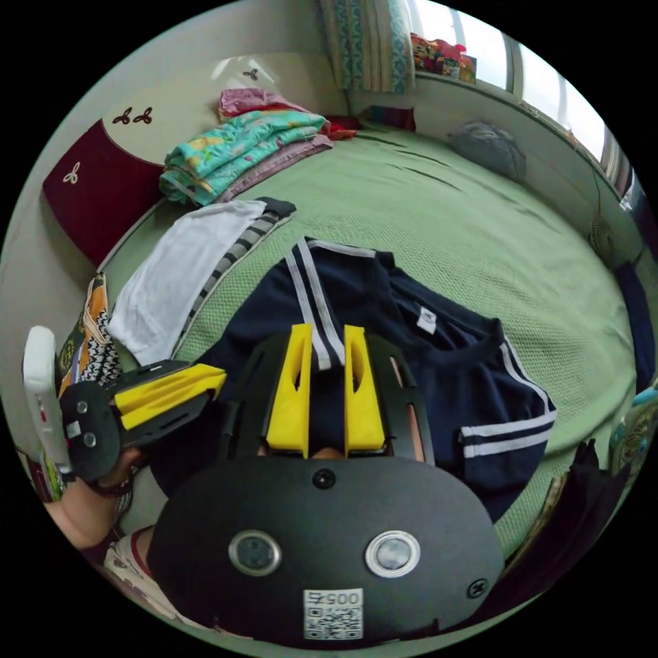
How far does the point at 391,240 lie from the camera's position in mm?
279

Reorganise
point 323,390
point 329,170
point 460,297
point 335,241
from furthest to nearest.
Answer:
point 329,170
point 335,241
point 460,297
point 323,390

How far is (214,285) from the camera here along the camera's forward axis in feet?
0.859

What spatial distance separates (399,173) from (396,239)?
332 mm

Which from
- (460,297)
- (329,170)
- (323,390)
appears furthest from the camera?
(329,170)

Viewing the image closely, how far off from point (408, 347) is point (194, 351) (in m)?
0.288

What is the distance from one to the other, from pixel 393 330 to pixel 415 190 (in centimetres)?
38.9

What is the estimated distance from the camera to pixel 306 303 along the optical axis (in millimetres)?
228

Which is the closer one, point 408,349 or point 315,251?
point 408,349

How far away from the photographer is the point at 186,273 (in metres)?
0.268

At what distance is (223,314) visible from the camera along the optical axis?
250mm

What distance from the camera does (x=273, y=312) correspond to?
230 mm

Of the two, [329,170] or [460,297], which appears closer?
[460,297]

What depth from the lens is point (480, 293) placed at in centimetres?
22.9

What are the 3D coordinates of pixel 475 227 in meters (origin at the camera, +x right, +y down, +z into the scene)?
(0.299, -0.219, 0.294)

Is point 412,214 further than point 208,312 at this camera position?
Yes

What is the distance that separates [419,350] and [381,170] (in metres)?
0.528

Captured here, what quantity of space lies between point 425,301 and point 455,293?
58 mm

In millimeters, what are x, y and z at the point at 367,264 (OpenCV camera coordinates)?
(45, -85, 227)

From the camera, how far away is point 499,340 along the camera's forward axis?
0.185 metres

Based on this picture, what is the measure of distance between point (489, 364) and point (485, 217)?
37.6 centimetres

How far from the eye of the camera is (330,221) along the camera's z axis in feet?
1.026

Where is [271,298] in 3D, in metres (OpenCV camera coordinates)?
(-0.076, -0.044, 0.235)
